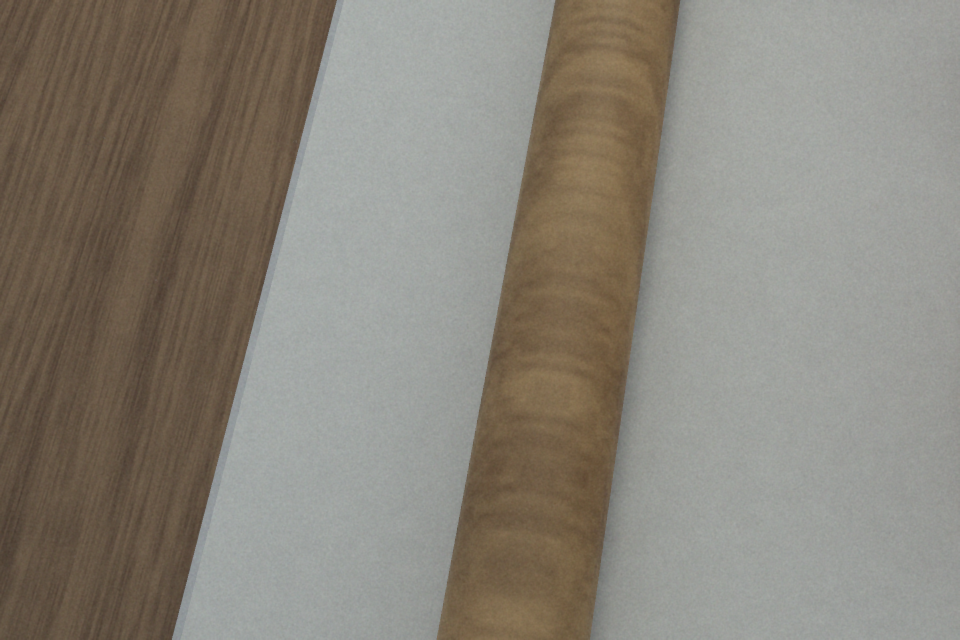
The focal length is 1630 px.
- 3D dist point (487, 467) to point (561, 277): 0.037 metres
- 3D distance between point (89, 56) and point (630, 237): 1.212 metres
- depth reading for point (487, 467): 0.274 metres
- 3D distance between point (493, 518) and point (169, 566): 0.984 metres
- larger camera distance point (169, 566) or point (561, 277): point (169, 566)
